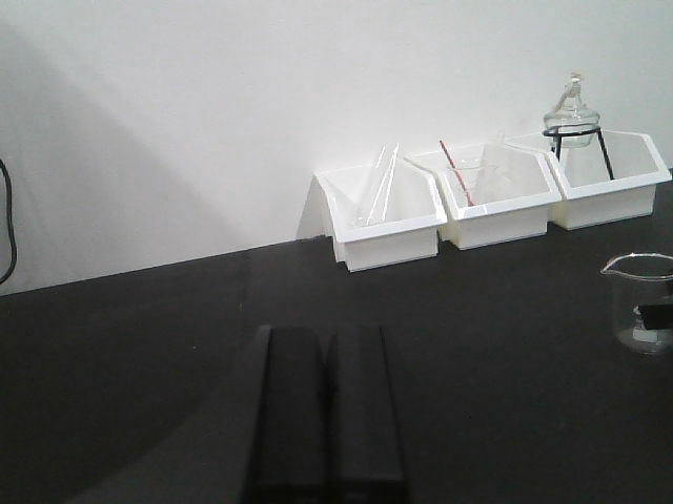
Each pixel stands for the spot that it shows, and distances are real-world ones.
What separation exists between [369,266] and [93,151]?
0.489 m

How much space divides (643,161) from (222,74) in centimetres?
65.2

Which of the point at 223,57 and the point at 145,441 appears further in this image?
the point at 223,57

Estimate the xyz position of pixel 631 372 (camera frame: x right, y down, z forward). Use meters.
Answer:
(0.249, 0.117, 0.427)

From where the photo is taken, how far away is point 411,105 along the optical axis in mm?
892

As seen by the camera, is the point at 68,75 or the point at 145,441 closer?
the point at 145,441

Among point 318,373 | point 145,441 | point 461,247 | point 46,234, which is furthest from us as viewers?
point 46,234

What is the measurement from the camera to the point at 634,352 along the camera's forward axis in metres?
0.452

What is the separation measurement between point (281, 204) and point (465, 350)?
49.0cm

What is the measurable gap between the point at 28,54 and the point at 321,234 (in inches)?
21.31

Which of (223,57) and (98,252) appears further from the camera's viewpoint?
(98,252)

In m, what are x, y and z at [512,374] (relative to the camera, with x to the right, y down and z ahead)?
(0.161, 0.125, 0.449)

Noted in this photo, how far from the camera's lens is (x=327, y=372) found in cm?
10.0

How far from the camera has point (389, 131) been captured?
90.0cm

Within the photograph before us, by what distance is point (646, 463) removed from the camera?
0.334 m

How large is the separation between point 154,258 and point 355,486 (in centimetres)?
88.6

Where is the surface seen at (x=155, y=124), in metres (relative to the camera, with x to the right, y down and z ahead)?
(-0.277, -0.171, 0.849)

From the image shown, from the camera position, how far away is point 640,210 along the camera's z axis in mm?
761

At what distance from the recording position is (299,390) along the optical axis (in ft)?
0.306

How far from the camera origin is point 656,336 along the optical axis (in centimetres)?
43.7

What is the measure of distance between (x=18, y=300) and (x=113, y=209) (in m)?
0.208

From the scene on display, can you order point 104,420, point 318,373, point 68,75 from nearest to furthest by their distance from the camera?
1. point 318,373
2. point 104,420
3. point 68,75

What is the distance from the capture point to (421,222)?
706mm
